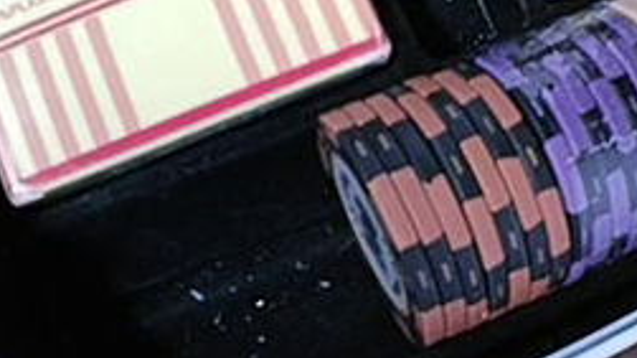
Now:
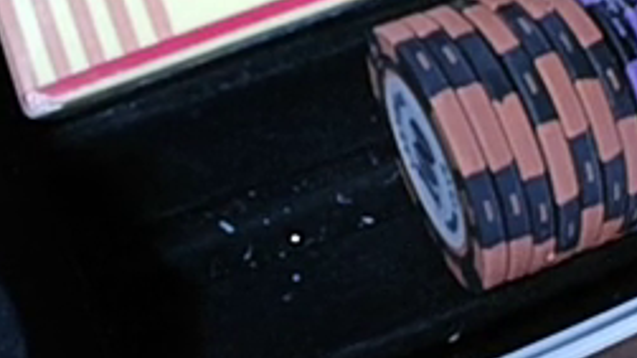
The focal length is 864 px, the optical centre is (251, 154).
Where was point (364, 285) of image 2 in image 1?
[320, 343]
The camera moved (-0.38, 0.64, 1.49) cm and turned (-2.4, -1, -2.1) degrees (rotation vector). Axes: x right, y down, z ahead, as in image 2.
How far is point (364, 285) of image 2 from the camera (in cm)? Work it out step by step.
In image 1: (320, 343)
Lens distortion: small
Corrected for the turn = (320, 343) rotated by (2.4, 1, 2.1) degrees = (328, 308)
Disparity in x = 328 − 364 = -36 px
Pixels from centre = 328 − 251 = 77 px
Depth = (focal length × move right − pixels from centre × move ahead) / disparity = (864 × (-0.38) − 77 × 1.49) / (-36) = (-328.32 − 114.73) / (-36) = -443.05 / (-36) = 12.3 cm
